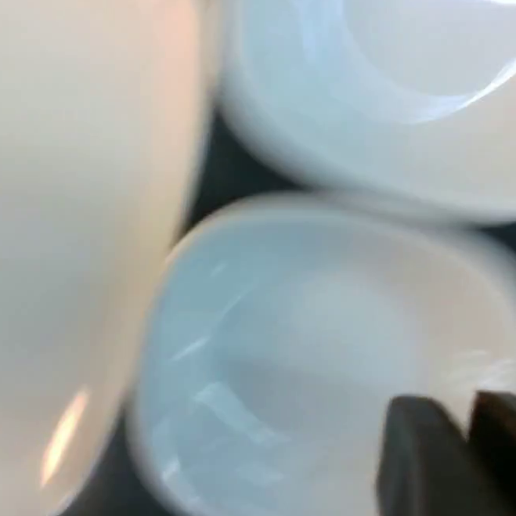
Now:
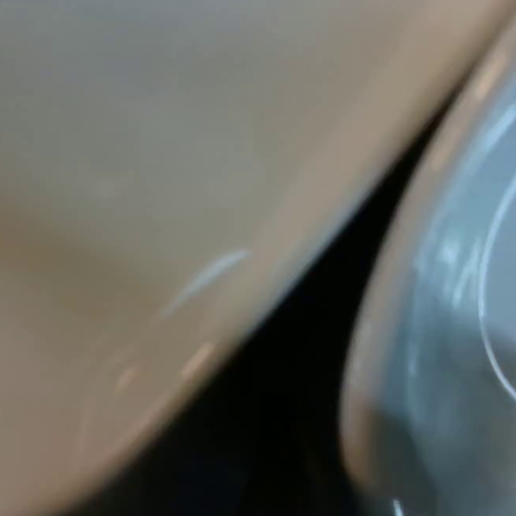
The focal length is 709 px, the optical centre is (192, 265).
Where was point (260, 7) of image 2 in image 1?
[115, 300]
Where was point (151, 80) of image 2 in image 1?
[83, 337]
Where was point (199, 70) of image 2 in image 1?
[100, 329]
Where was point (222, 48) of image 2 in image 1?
[106, 319]
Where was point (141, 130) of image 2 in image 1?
[85, 356]
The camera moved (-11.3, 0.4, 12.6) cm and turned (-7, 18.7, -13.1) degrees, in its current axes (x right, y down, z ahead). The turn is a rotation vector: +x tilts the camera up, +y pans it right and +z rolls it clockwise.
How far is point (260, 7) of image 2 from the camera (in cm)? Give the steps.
Match in image 1: (115, 300)
Lens distortion: small
Without the rotation = (115, 300) rotated by (7, -18.7, 13.1) degrees = (-132, 164)
Parallax in x = -132 - 260 = -392 px
Pixels from centre = -132 - 192 = -324 px
Depth = (focal length × move right - pixels from centre × move ahead) / parallax = (709 × (-11.3) - (-324) × 12.6) / (-392) = (-8011.7 - (-4082.4)) / (-392) = -3929.3 / (-392) = 10.0 cm
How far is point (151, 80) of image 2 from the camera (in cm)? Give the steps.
Match in image 1: (83, 337)
Lens distortion: small
Without the rotation = (83, 337) rotated by (7, -18.7, 13.1) degrees = (-179, 195)
Parallax in x = -179 - 151 = -330 px
Pixels from centre = -179 - 192 = -371 px
Depth = (focal length × move right - pixels from centre × move ahead) / parallax = (709 × (-11.3) - (-371) × 12.6) / (-330) = (-8011.7 - (-4674.6)) / (-330) = -3337.1 / (-330) = 10.1 cm
